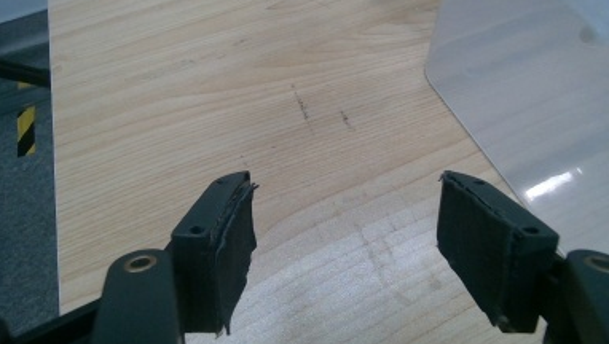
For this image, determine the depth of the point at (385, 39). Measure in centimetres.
23.6 cm

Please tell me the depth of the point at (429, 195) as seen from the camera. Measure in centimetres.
17.8 cm

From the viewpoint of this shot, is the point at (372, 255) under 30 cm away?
Yes

